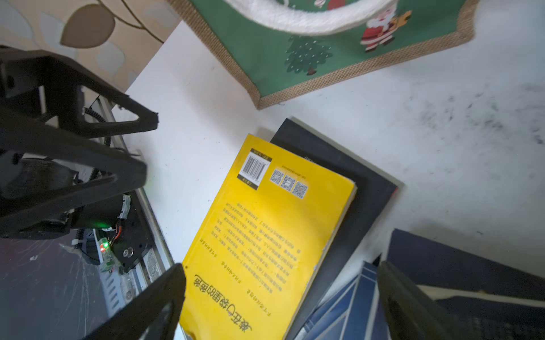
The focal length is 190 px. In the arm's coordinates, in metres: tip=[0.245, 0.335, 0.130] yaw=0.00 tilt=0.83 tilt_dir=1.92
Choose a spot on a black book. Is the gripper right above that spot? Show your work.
Black book: pixel (294, 138)
Spot straight below the gripper: (313, 255)
Gap right in the image ≈ -0.021 m
Gap up in the image ≈ 0.122 m
Image right, in the arm's axes = (cos(yaw), sin(yaw)) = (cos(0.00), sin(0.00)) = (1.000, 0.000)
Image up, in the arm's axes = (-sin(yaw), cos(yaw)) = (0.000, 1.000)
Move = gap right × image right + gap up × image up = -0.021 × (1.000, 0.000) + 0.122 × (0.000, 1.000) = (-0.021, 0.122) m
New position = tip + move = (0.245, 0.335) + (-0.021, 0.122) = (0.224, 0.457) m
Length of the move = √((-0.021)² + 0.122²) = 0.124 m
Lined up (within 0.02 m)? 0.124 ≥ 0.02, so no
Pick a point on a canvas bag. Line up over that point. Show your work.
Canvas bag: pixel (282, 65)
Spot straight below the gripper: (313, 255)
Gap right in the image ≈ -0.026 m
Gap up in the image ≈ 0.203 m
Image right, in the arm's axes = (cos(yaw), sin(yaw)) = (cos(0.00), sin(0.00)) = (1.000, 0.000)
Image up, in the arm's axes = (-sin(yaw), cos(yaw)) = (0.000, 1.000)
Move = gap right × image right + gap up × image up = -0.026 × (1.000, 0.000) + 0.203 × (0.000, 1.000) = (-0.026, 0.203) m
New position = tip + move = (0.245, 0.335) + (-0.026, 0.203) = (0.219, 0.538) m
Length of the move = √((-0.026)² + 0.203²) = 0.205 m
Lined up to begin with (within 0.02 m)? 0.205 ≥ 0.02, so no
